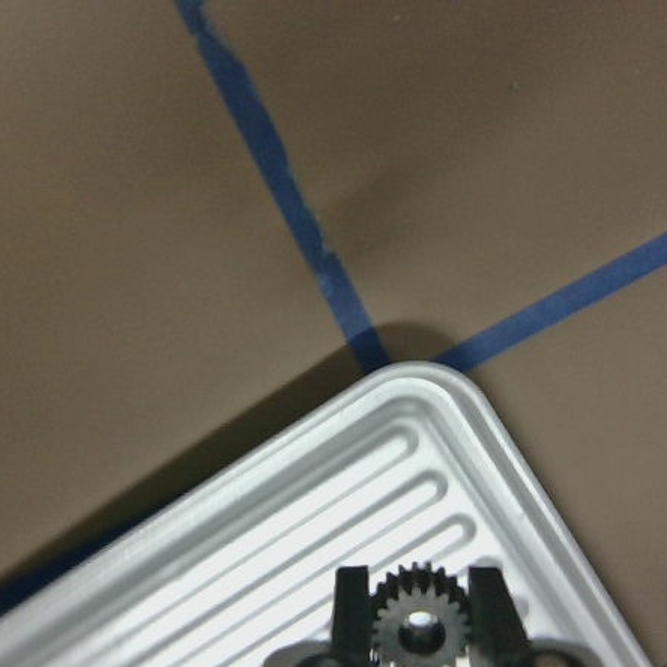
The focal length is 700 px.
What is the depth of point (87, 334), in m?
0.22
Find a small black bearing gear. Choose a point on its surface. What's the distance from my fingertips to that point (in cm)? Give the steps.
Where the fingertips would meet: at (417, 612), depth ≈ 16.0 cm
Small black bearing gear: at (421, 609), depth ≈ 13.9 cm
Forward = object depth - fingertip depth = 13.9 - 16.0 = -2.1 cm
Right of the fingertips ≈ -0.1 cm
Down from the fingertips ≈ -0.8 cm
Total distance = sqrt(forward^2 + right^2 + down^2) = sqrt((-2.1)^2 + (-0.1)^2 + (-0.8)^2) = 2.2 cm
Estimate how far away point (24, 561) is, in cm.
24.1
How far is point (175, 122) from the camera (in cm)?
20.9
